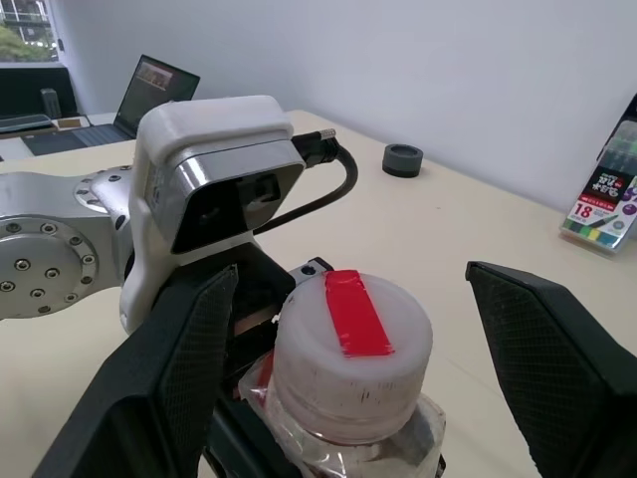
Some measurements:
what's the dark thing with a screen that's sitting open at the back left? a laptop
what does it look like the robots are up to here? handling a bottle, maybe its lid
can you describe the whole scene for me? a silver and white robot arm with a camera on it reaches in from the left over a pale table, next to a clear bottle with a white lid and a strip of red tape. two black gripper fingers frame the view from the near side. behind them are an open laptop, a roll of black tape and a pack of coloured pens against a plain light wall.
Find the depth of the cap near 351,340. 0.096 m
